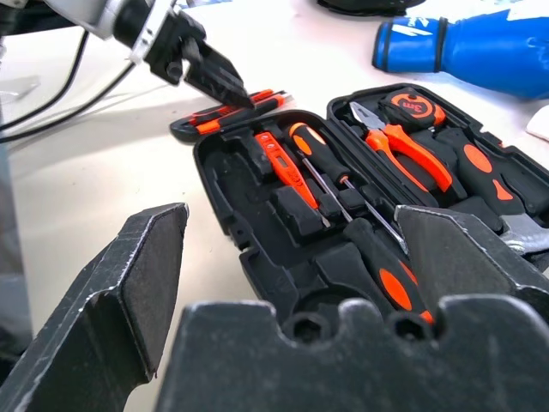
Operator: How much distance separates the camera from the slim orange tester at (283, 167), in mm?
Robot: around 300 millimeters
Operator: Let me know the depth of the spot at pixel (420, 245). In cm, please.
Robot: around 9 centimeters
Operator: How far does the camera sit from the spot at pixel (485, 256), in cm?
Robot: around 6 centimeters
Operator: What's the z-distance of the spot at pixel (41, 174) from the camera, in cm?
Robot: around 31 centimeters
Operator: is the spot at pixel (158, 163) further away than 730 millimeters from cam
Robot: no
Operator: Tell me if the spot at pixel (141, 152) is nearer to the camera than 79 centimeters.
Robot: yes
